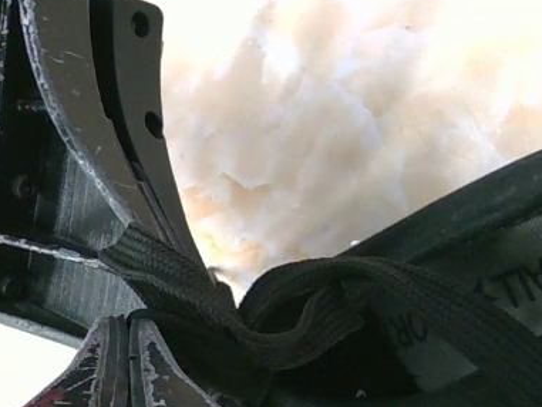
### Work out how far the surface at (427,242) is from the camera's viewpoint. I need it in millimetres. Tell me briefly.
The distance from the camera to the surface at (427,242) is 176 millimetres.

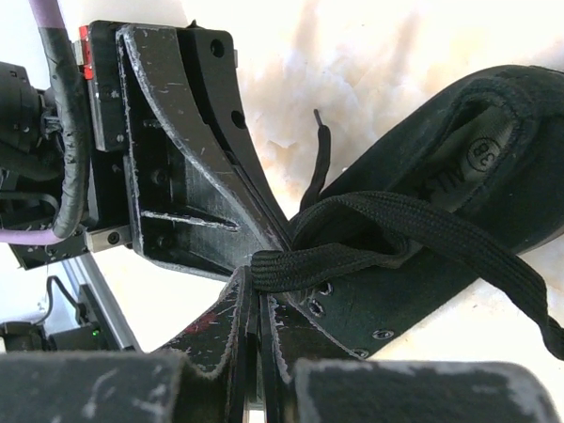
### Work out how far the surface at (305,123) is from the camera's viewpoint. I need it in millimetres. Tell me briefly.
The distance from the camera to the surface at (305,123) is 244 millimetres.

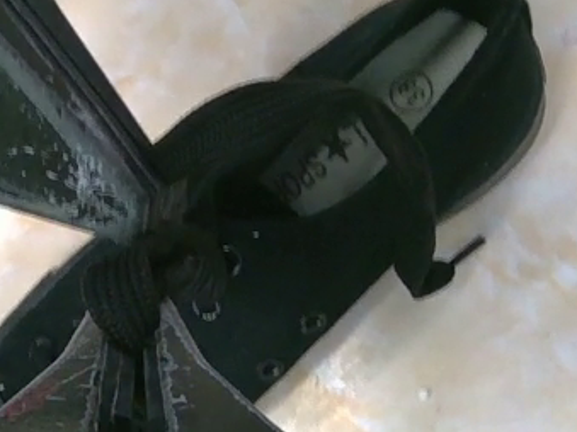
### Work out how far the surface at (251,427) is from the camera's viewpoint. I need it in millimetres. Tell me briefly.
The distance from the camera to the surface at (251,427) is 84 millimetres.

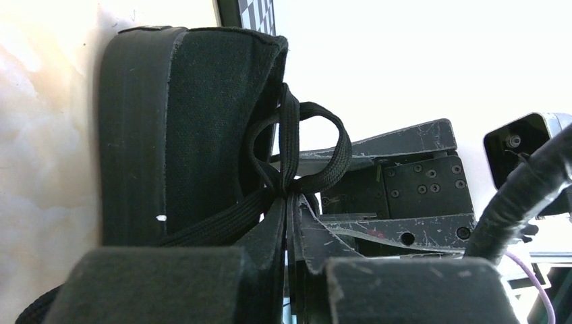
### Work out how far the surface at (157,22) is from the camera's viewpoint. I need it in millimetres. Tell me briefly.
The distance from the camera to the surface at (157,22) is 164 millimetres.

